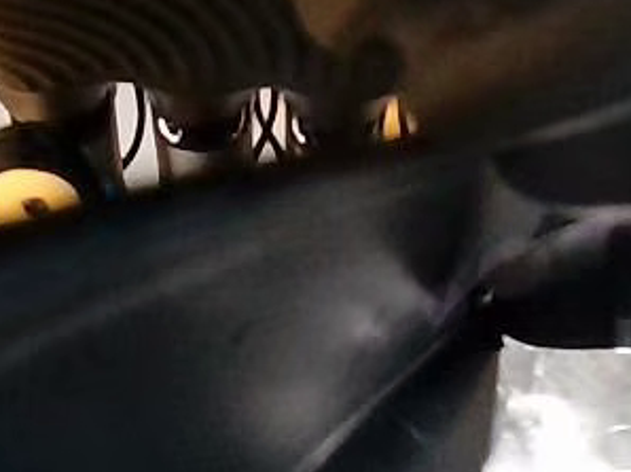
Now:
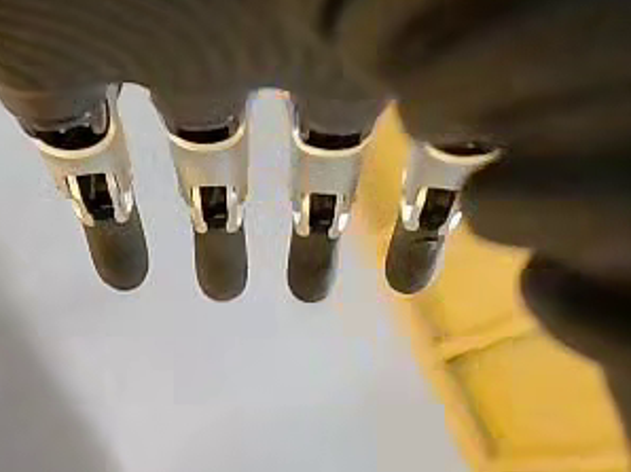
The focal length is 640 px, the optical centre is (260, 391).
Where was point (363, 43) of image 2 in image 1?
on the gripper
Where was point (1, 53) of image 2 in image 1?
on the gripper
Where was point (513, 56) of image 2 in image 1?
on the gripper
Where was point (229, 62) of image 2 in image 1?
on the gripper
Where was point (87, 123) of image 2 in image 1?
on the gripper
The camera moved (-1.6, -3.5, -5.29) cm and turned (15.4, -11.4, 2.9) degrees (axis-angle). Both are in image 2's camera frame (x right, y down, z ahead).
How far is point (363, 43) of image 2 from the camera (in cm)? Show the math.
In image 1: it moves with the camera, so can't triangulate
Estimated depth ≈ 5.6 cm
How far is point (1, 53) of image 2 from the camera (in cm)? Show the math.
In image 1: it moves with the camera, so can't triangulate
Estimated depth ≈ 6.9 cm
